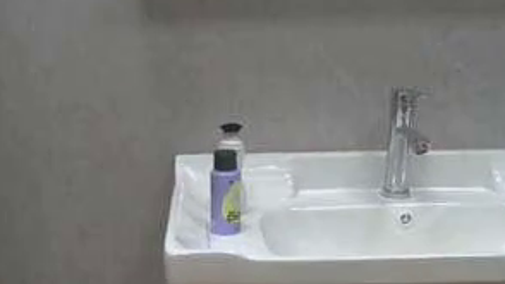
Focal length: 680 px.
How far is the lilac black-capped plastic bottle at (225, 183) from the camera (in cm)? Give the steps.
Physical size ≈ 11.3 cm
Opposite edges: (225, 150), (225, 234)
Size in pixels = 234 - 150 = 84 px
Depth = focal length * physical size / size in pixels = 680 * 11.3 / 84 = 91.5 cm
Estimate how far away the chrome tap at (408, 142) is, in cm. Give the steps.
Physical size ≈ 17.6 cm
Opposite edges: (403, 197), (414, 89)
Size in pixels = sqrt((414 - 403)^2 + (197 - 89)^2) = 109 px
Depth = focal length * physical size / size in pixels = 680 * 17.6 / 109 = 109.8 cm
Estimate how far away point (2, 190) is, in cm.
111.5
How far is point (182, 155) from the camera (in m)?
1.120
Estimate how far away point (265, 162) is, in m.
1.122
